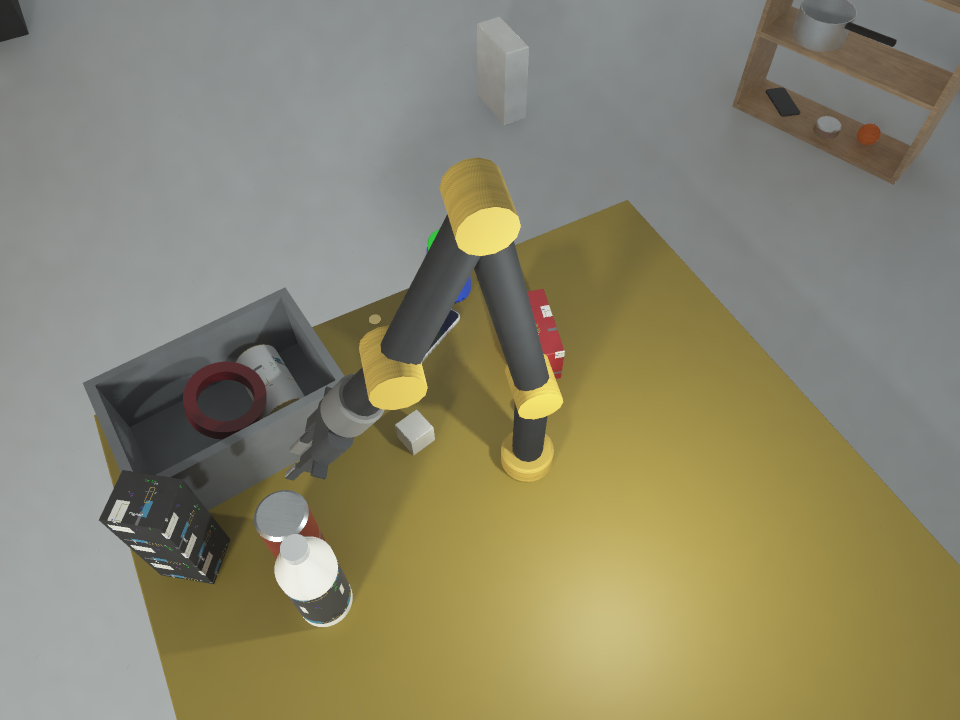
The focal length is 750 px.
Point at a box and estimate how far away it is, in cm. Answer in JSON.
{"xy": [166, 526], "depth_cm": 82.5}
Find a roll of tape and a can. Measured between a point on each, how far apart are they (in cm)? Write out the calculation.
Roll of tape: pixel (219, 374), depth ≈ 103.8 cm
Can: pixel (284, 519), depth ≈ 89.4 cm
Offset across the image ≈ 21.4 cm
Depth offset = 103.8 − 89.4 = 14.4 cm
Straight-line distance = √(offset across the image² + depth offset²) = √(21.4² + 14.4²) = 25.8 cm
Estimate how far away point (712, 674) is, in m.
0.906
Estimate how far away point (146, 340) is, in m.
2.123
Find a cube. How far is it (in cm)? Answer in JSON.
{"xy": [415, 432], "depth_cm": 105.2}
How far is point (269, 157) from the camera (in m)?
2.551
